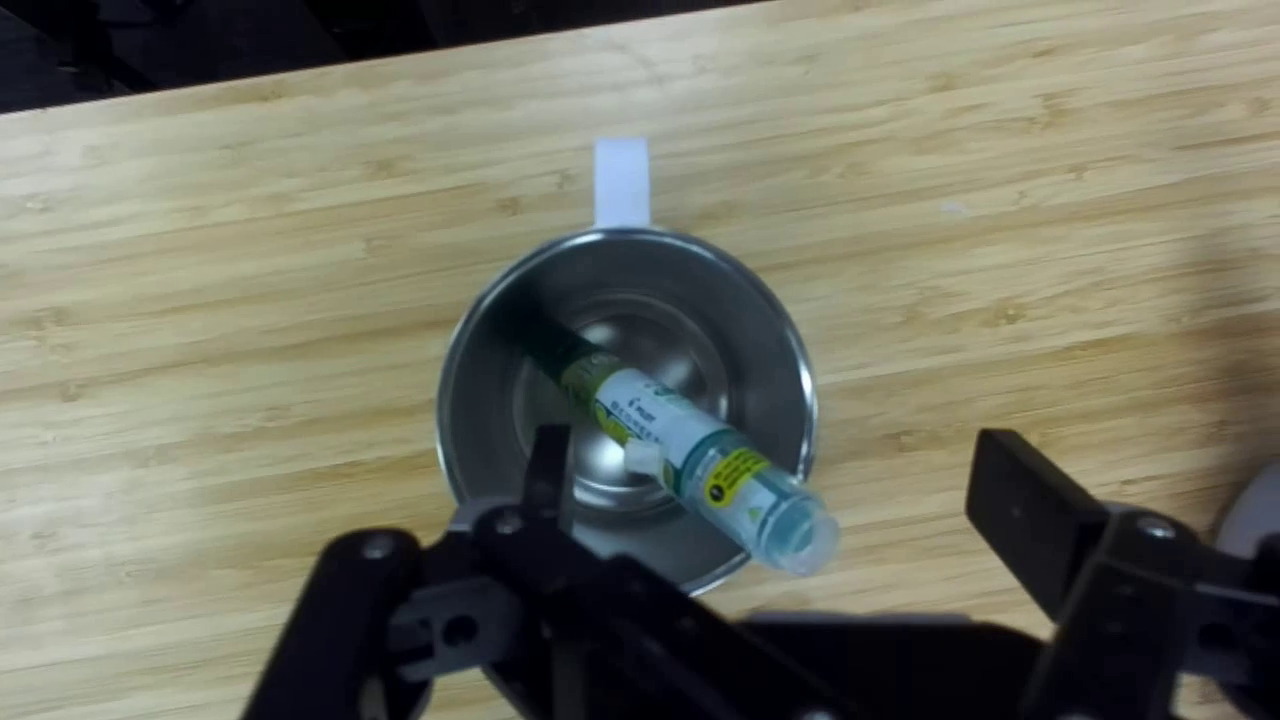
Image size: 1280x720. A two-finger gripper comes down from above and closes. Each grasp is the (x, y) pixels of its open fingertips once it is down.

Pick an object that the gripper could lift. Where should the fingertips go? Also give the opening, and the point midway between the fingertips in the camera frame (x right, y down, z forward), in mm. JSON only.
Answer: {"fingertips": [[643, 521], [706, 221]], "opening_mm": 77, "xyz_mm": [9, 2, 184]}

